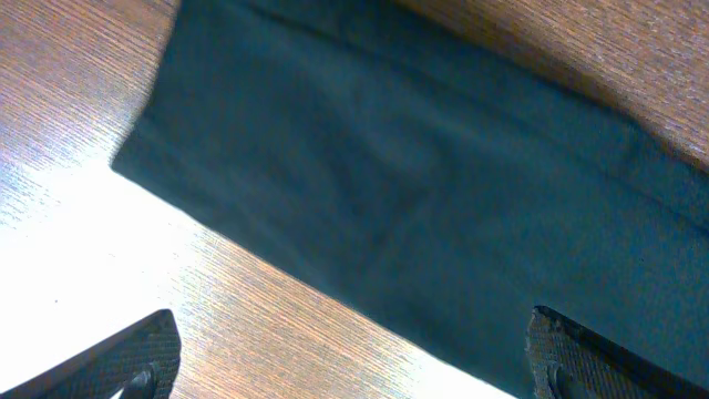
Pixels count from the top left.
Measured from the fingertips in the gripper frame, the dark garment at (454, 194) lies 4.4 centimetres right, 0.5 centimetres up and 7.2 centimetres forward.
